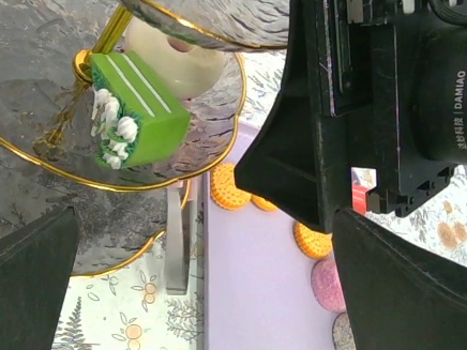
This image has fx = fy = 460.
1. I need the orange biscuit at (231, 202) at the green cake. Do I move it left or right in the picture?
left
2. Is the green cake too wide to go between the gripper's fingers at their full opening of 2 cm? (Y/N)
Y
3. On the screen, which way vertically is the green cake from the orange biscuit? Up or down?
up
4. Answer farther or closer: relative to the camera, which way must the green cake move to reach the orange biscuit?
farther
